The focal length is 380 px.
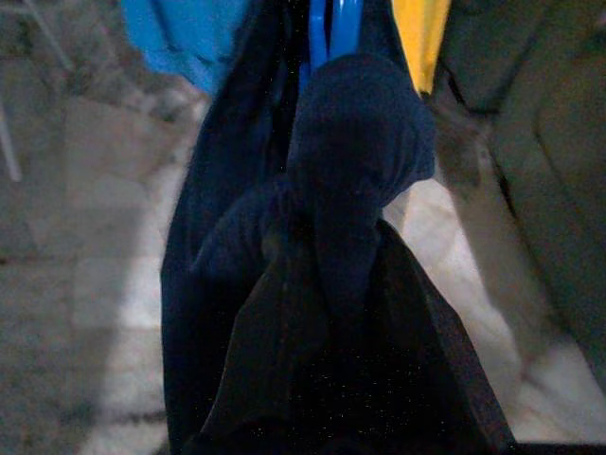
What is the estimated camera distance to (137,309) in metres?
0.755

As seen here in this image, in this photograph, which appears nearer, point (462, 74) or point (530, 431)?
point (530, 431)

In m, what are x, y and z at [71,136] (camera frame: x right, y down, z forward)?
(-0.593, -0.223, 0.971)

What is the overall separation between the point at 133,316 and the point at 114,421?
0.611 feet

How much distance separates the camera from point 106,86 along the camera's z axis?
3.563 ft

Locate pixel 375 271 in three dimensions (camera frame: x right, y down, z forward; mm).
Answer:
(13, 9, 70)

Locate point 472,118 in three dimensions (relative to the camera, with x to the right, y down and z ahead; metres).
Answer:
(0.517, -0.319, 1.144)

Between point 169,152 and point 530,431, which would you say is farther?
point 169,152

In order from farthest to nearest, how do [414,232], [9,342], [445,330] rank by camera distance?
[414,232], [9,342], [445,330]

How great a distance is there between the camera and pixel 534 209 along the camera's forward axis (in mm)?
845

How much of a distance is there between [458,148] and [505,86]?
0.189 metres

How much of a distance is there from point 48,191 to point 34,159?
10.7 cm

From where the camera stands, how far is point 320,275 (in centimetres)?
7.0

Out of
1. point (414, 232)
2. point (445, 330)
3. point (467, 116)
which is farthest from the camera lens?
point (467, 116)

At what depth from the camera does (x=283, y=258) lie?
0.069m

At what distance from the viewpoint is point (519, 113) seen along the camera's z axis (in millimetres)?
899

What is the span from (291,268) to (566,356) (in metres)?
0.974

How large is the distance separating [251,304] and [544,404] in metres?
0.914

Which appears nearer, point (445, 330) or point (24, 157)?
point (445, 330)

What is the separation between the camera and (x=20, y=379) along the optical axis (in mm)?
665

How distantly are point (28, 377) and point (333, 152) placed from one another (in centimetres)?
82.0

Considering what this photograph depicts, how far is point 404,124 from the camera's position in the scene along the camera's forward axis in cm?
8.0

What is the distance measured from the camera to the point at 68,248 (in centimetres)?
82.0
